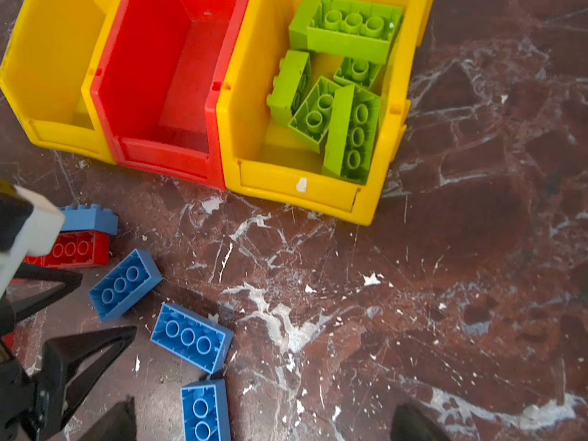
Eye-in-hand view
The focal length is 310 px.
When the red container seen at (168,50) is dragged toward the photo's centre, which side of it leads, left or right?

right

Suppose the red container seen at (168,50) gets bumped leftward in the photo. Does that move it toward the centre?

no

